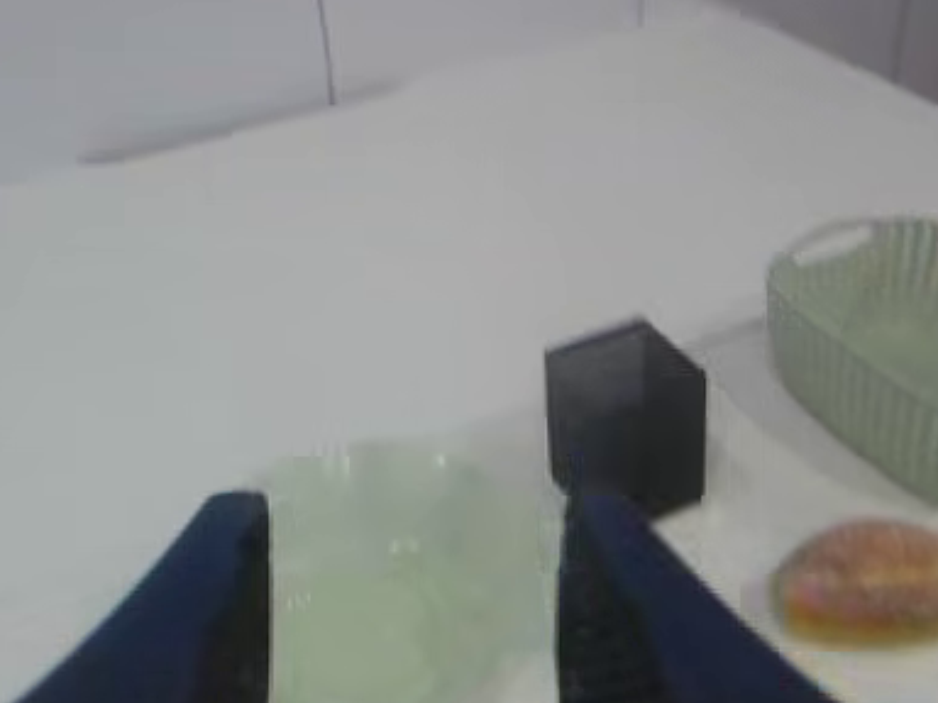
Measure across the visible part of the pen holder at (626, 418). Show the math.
Physical size: about 9.3 cm
Opposite edges: (548, 418), (704, 418)
Size in the image = 704 - 548 = 156 px
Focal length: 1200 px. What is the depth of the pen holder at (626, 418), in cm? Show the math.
Depth = focal length * physical size / size in the image = 1200 * 9.3 / 156 = 71.5 cm
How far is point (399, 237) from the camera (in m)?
1.058
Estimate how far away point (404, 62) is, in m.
1.332
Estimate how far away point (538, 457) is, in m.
0.805
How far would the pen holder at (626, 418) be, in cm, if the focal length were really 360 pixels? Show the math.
Depth = focal length * physical size / size in the image = 360 * 9.3 / 156 = 21.5 cm
